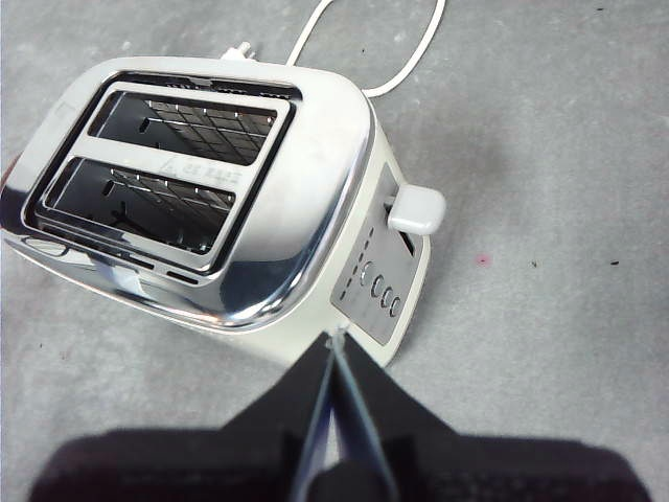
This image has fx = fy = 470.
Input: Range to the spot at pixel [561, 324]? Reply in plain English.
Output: Its depth is about 0.339 metres.
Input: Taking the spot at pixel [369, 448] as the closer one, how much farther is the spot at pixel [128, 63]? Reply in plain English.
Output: The spot at pixel [128, 63] sits 0.238 metres further back.
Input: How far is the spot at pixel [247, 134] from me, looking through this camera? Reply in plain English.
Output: Looks like 0.293 metres.
